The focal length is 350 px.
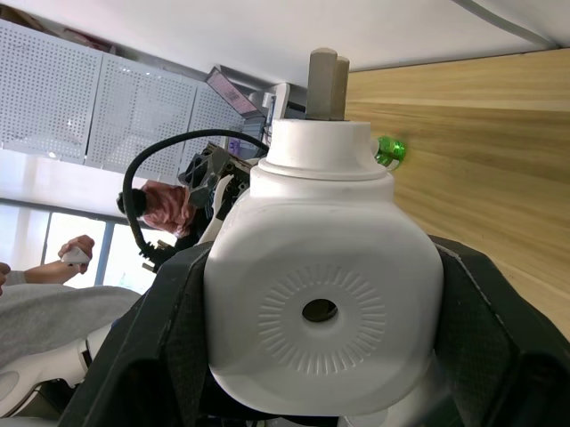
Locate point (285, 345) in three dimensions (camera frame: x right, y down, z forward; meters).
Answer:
(0.000, 0.031, 0.083)

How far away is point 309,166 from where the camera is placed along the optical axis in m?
0.080

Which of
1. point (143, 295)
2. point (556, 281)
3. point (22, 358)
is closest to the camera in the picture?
point (143, 295)

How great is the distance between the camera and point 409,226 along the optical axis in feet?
0.256

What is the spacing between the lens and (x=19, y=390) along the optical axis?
12.00 inches

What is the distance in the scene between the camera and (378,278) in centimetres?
7.7

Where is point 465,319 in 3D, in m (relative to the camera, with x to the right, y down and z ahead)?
(0.037, 0.022, 0.071)

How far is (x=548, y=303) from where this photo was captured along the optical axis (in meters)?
0.267

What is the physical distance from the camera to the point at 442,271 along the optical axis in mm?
81

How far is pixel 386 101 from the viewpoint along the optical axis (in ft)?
1.723

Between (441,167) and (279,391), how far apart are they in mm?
371

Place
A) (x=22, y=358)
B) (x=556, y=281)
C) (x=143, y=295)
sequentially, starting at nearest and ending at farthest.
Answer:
(x=143, y=295) < (x=556, y=281) < (x=22, y=358)

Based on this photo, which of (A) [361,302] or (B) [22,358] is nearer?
(A) [361,302]

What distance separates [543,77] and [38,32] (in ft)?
5.034

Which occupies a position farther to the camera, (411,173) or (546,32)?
(411,173)

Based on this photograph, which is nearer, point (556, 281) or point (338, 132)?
point (338, 132)

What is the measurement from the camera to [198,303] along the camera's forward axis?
0.077 metres

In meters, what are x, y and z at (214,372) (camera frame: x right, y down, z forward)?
(-0.017, 0.038, 0.085)

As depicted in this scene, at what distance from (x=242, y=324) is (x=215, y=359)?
1.2cm

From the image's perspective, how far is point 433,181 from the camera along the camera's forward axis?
1.317 ft

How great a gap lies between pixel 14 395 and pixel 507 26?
55.3 centimetres
